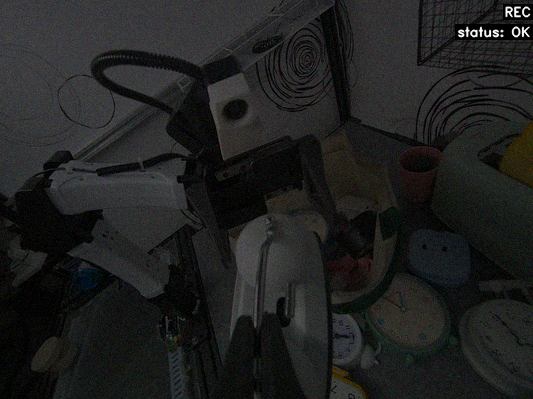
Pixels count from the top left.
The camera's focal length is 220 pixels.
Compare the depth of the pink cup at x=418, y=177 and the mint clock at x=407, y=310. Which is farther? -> The pink cup.
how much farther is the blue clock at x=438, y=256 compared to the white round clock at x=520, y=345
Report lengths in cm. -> ~10.0 cm.
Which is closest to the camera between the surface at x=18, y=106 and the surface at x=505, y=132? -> The surface at x=505, y=132.
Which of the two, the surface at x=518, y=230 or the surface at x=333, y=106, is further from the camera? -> The surface at x=333, y=106.
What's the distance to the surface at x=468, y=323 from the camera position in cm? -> ~36.4 cm.
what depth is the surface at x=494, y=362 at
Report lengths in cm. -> ~31.2 cm.
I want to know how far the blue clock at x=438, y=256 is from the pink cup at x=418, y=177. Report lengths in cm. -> ~15.0 cm.
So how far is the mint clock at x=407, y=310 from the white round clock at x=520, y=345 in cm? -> ~12.8 cm.
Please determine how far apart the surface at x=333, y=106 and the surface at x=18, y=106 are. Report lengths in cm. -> ~91.6 cm.
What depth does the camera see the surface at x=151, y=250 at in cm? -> ~82.2 cm.
